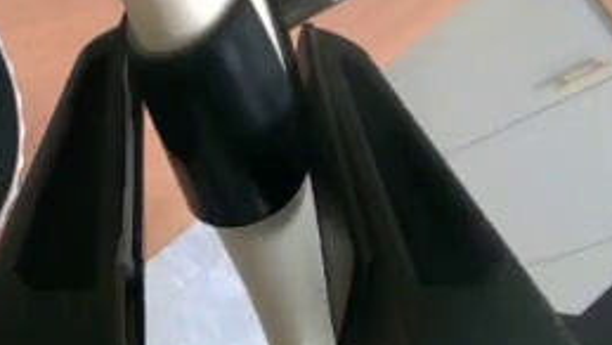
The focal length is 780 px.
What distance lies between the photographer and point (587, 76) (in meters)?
1.655

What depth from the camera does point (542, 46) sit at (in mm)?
1663

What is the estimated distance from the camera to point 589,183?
174.5 centimetres

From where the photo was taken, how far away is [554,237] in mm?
1836

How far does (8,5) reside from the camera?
538 mm

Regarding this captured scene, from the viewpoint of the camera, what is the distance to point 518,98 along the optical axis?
172.7 centimetres

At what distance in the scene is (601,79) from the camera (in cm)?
164.6

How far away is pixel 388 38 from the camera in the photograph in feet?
2.841

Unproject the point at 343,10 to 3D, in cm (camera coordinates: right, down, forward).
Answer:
(3.6, -16.9, 80.3)

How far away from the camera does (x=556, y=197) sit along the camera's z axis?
1.788 m
